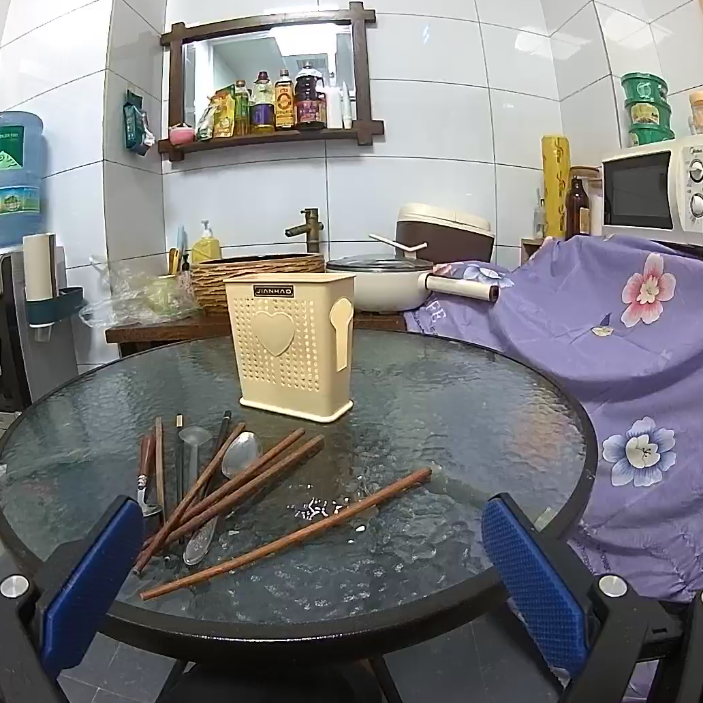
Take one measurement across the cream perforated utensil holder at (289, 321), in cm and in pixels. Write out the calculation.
Real size ~ 13.8 cm
Edges: (235, 348), (351, 348)
Size in the image = 351 - 235 = 116 px
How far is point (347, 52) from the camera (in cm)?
115.6
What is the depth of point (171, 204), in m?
1.378
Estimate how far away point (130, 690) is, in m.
0.687
